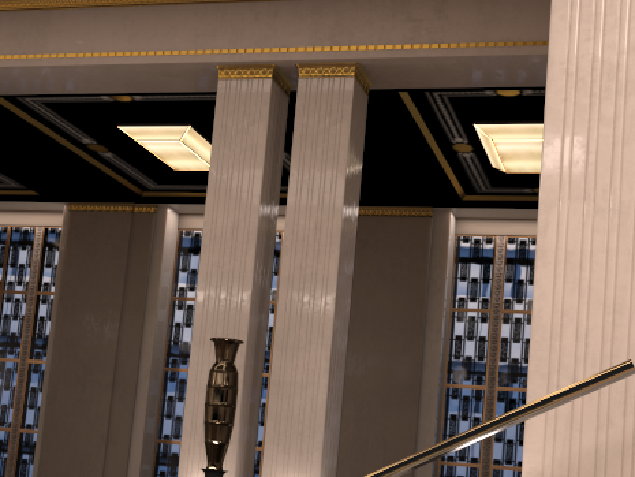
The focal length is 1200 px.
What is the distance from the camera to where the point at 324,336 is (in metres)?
13.8

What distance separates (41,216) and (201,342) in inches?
408

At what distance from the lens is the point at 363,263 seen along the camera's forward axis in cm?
2098

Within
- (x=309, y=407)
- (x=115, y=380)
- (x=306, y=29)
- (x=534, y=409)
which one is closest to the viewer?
(x=534, y=409)

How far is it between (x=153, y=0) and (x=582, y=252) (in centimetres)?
968

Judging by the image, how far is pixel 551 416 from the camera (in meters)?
6.63

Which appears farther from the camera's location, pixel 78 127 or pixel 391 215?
pixel 391 215

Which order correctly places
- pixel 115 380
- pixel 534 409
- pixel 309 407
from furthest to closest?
pixel 115 380 > pixel 309 407 > pixel 534 409

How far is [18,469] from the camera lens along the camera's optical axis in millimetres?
22570

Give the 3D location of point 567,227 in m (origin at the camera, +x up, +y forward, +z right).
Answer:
(0.06, 6.86, 1.42)

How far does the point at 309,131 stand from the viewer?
14.5 meters

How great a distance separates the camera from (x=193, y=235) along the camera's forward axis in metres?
22.7

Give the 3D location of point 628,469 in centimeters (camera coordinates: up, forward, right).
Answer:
(-125, 645, 168)

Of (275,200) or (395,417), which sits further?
(395,417)

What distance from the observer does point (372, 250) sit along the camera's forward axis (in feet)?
68.9

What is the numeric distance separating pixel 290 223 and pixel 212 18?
279 centimetres

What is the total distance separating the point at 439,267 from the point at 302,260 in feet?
22.7

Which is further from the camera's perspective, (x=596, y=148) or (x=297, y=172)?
(x=297, y=172)

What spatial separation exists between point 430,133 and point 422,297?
13.3ft

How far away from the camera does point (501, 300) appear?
20825mm

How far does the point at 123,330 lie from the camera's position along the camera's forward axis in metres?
22.0

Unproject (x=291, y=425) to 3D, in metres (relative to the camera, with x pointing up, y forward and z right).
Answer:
(-2.15, 13.70, -0.30)

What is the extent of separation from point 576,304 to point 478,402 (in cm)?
1407
